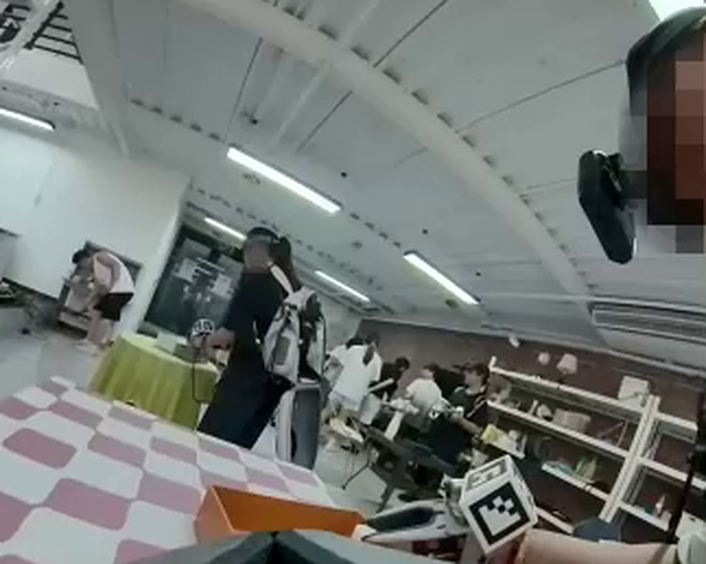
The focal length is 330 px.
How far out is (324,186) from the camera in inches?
161.99

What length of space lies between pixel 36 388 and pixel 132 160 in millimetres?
4356

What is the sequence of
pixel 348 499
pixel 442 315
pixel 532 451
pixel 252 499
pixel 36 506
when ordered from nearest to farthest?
1. pixel 36 506
2. pixel 252 499
3. pixel 532 451
4. pixel 348 499
5. pixel 442 315

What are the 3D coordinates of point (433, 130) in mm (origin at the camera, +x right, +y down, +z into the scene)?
(605, -1104, 2461)

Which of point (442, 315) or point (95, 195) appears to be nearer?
point (95, 195)

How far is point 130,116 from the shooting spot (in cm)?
343.3

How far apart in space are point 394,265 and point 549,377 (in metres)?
2.648

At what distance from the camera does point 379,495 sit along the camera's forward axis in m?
2.969

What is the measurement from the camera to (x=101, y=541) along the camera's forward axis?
0.177 meters

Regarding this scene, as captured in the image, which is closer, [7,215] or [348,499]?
[348,499]

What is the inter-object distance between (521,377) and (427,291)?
188.5 centimetres

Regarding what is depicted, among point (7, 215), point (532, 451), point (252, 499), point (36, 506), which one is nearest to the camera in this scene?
point (36, 506)

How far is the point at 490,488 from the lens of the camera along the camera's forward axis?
300 mm

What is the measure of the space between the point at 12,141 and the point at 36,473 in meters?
5.408

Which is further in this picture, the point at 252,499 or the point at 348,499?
the point at 348,499

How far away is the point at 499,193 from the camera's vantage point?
279.3 centimetres

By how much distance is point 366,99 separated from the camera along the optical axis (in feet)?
7.535

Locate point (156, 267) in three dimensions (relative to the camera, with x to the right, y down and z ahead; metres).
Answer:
(-2.473, -0.283, 3.791)

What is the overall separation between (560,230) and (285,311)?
282.7 cm

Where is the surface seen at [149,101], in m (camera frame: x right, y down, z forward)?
(-2.130, -2.192, 3.228)

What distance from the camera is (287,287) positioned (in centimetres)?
145.5

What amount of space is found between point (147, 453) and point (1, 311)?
3444mm

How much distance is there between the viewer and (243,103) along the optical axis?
2993mm
